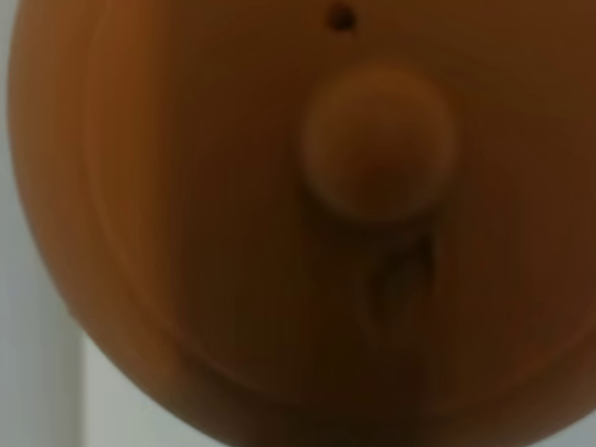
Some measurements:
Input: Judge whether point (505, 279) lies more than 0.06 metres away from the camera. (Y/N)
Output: Y.
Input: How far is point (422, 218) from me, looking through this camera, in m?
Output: About 0.086 metres.
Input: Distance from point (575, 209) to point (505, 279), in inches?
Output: About 0.4 inches.
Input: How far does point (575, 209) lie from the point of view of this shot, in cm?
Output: About 8.7 centimetres.
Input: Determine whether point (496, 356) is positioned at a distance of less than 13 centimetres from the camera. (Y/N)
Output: Y.
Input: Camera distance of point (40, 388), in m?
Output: About 0.321 metres.
